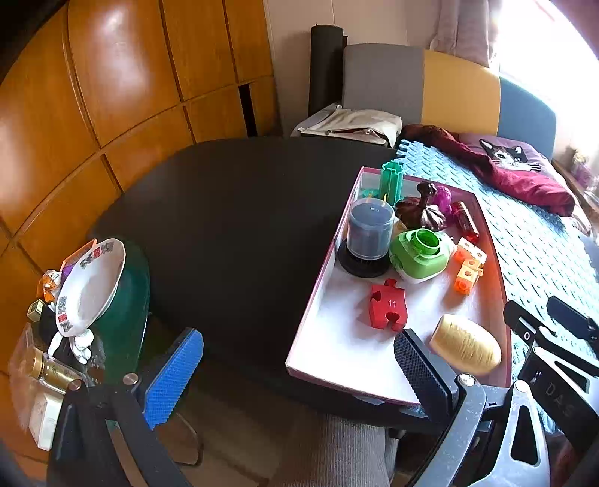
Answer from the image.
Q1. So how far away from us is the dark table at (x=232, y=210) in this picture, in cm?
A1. 37.3 cm

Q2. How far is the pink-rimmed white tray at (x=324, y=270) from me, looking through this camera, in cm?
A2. 20.4 cm

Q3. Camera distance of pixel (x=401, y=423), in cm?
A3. 15.2 cm

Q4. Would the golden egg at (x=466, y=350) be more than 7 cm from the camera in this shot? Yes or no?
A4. yes

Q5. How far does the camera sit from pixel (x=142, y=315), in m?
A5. 0.258 m

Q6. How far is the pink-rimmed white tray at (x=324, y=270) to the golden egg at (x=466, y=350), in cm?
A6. 14.4 cm

